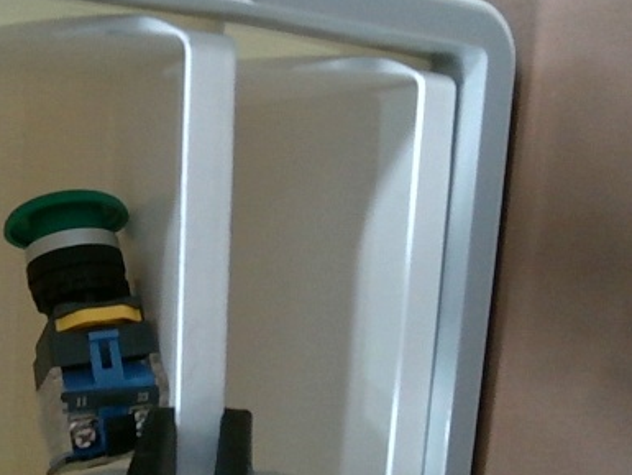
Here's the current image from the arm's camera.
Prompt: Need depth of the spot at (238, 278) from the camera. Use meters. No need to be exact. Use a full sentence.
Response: The spot at (238, 278) has a depth from the camera of 0.26 meters.

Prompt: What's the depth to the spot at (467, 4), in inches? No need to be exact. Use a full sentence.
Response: The depth of the spot at (467, 4) is 7 inches.

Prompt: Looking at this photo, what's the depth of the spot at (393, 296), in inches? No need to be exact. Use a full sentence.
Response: In this image, the depth of the spot at (393, 296) is roughly 7 inches.

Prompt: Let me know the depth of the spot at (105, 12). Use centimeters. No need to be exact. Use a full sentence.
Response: The range from the camera to the spot at (105, 12) is 13 centimeters.

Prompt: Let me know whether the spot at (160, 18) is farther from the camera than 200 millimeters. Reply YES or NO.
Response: NO.

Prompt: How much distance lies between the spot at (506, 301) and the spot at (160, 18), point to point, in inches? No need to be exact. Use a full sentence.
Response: The straight-line distance between the spot at (506, 301) and the spot at (160, 18) is 5 inches.

